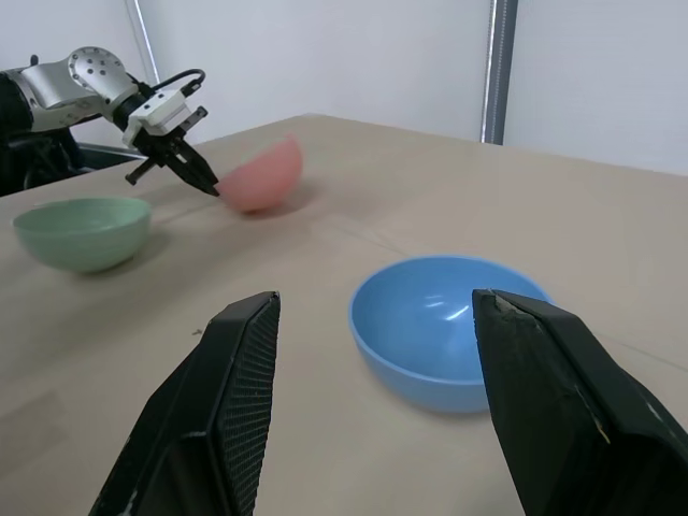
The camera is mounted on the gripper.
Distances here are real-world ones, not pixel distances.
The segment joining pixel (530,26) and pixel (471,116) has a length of 193mm.
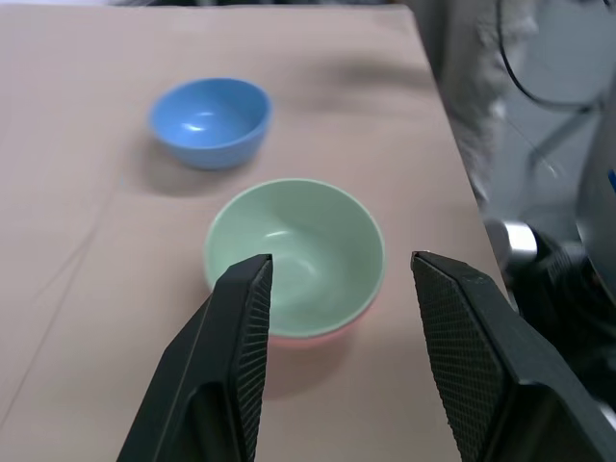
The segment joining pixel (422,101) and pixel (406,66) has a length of 89mm.
